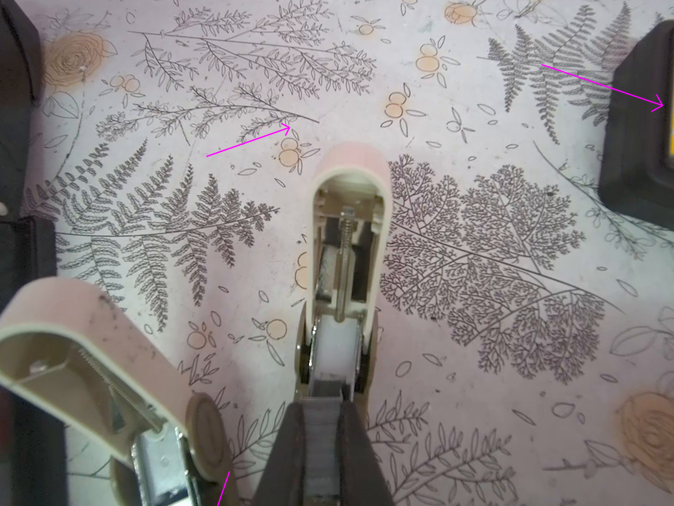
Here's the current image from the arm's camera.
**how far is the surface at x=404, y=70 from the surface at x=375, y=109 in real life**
~3.0 centimetres

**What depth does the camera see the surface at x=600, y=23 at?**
~18.4 centimetres

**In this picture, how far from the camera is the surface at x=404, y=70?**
~17.4 centimetres

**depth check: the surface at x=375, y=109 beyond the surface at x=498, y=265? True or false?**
true

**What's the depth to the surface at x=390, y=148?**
~15.8 centimetres

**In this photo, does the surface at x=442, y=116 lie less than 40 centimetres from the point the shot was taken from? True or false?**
true

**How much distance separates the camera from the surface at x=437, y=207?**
~14.8 centimetres

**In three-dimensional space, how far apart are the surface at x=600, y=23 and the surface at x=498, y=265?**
~16.1 centimetres

